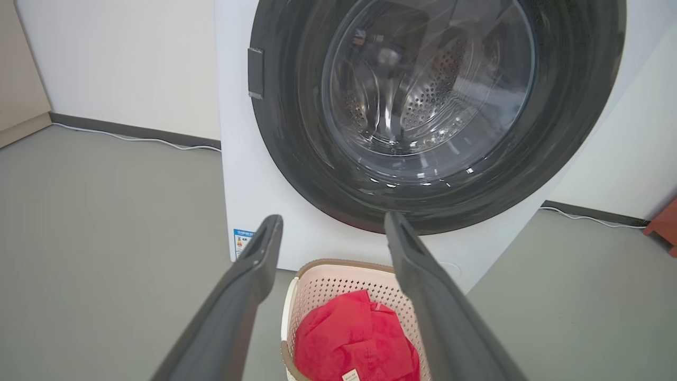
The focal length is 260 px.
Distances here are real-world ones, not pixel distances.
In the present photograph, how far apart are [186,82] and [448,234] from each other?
3.864ft

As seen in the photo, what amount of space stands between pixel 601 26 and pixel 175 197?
1091 mm

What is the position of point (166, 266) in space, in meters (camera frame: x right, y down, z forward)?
(-0.445, 0.167, 0.672)

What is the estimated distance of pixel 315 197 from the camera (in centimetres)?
49.9

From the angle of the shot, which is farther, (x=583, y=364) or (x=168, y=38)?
(x=168, y=38)

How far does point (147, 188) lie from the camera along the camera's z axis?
0.908 metres

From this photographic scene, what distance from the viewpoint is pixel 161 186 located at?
93.3 cm

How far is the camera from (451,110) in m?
0.453

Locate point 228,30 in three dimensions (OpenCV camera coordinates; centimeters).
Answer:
(-16.2, -25.4, 37.9)

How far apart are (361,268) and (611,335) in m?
0.834

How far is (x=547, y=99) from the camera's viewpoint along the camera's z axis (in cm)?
37.2

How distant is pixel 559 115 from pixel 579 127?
38 mm

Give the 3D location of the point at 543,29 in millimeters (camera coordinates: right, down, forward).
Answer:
(267, -224, 325)

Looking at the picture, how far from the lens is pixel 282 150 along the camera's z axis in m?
0.453

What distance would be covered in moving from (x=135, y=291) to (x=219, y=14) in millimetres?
616

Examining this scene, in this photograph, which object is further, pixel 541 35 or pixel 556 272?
pixel 556 272

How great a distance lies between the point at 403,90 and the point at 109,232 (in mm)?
856

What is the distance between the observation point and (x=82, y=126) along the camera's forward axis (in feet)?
3.867

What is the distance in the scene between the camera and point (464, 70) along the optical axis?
408mm

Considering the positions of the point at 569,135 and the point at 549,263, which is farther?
the point at 549,263

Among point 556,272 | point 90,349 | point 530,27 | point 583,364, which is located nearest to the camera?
point 530,27

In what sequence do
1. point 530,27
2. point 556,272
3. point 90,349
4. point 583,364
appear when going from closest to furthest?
point 530,27 → point 90,349 → point 583,364 → point 556,272

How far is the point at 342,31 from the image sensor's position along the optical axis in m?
0.377
